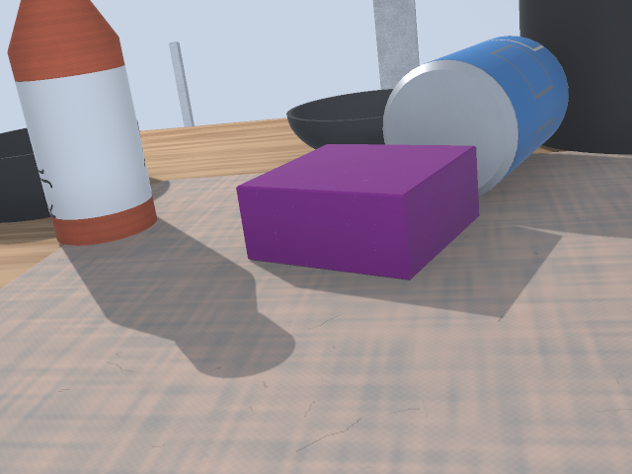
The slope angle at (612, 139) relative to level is 89°.
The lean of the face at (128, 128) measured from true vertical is 0°.
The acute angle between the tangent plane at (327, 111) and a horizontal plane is 68°.
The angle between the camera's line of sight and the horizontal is 19°.
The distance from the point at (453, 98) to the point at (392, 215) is 10.2 cm.
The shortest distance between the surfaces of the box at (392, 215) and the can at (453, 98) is 1.8 cm.
